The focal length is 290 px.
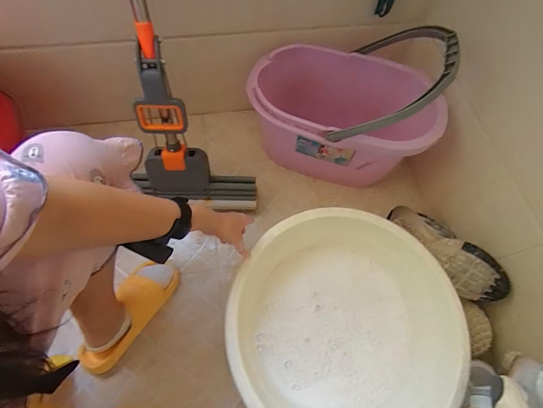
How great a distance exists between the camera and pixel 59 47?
65.3 cm

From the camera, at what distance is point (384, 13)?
718 mm

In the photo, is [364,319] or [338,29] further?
[338,29]

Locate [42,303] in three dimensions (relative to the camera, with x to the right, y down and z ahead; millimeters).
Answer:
(-267, 116, 342)

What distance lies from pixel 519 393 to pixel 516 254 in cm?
26.7

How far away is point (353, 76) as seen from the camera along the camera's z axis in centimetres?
76.2

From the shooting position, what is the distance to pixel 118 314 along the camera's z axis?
1.811ft

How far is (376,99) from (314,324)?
2.045 ft

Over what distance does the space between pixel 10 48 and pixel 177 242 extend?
1.852 feet

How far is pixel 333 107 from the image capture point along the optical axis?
2.840 feet

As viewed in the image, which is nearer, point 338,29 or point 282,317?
point 282,317

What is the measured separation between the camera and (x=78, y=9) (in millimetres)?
593

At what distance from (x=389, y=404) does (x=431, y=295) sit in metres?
0.23

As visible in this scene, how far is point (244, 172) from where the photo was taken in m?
0.83

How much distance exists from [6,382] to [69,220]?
8.36 inches

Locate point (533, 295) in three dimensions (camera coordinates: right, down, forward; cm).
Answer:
(49.0, 17.1, 54.8)

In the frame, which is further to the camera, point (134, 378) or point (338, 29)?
point (338, 29)

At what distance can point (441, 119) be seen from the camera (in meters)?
0.64

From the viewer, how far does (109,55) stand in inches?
25.63

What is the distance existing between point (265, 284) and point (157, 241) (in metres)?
0.31

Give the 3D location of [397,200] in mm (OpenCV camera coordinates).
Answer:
(354, -9, 823)
